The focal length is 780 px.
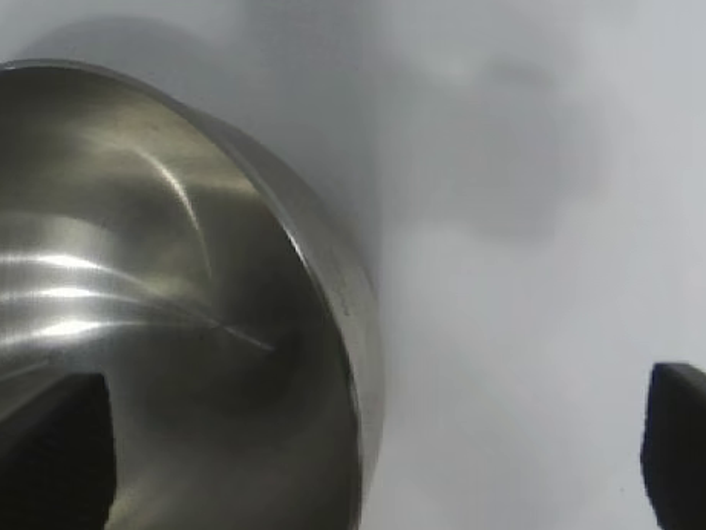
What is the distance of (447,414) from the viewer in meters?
0.278

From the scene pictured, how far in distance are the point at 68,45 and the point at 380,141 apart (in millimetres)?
142

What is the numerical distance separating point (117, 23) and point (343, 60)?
100mm

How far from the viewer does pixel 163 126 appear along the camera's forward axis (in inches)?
10.44

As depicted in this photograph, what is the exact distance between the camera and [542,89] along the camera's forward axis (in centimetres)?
25.4

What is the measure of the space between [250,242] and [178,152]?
0.135 ft

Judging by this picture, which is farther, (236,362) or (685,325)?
(236,362)

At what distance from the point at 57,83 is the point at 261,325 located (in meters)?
0.110

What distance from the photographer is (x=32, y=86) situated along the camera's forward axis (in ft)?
0.733

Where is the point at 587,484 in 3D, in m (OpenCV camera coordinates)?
(0.077, 0.072, 0.263)

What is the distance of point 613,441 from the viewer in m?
0.259

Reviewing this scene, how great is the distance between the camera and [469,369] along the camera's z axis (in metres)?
0.274

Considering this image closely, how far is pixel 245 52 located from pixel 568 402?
170 mm

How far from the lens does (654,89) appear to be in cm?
24.2

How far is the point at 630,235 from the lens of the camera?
0.250 meters

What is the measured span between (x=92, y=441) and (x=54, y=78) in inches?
5.49

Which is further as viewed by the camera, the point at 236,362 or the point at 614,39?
the point at 236,362

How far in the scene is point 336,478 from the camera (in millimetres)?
261

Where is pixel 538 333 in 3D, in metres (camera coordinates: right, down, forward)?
(0.062, 0.023, 0.264)

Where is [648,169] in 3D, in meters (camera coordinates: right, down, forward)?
(0.093, -0.030, 0.245)
